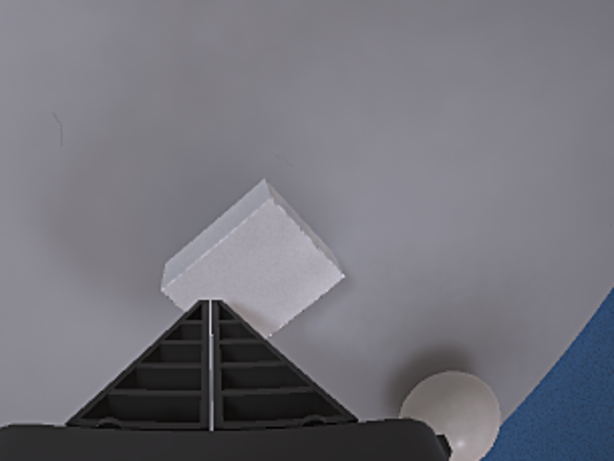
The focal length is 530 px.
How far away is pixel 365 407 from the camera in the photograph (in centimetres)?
21.1

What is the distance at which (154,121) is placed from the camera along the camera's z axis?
155mm

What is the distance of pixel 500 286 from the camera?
201mm

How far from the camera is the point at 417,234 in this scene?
185mm

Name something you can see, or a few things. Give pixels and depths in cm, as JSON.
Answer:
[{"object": "ball", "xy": [457, 413], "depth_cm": 17.9}, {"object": "block", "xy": [254, 262], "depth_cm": 15.6}]

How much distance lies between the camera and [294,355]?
0.195 metres

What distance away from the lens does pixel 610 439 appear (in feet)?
5.092

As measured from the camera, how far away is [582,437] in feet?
4.932

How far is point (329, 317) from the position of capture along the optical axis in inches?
7.52
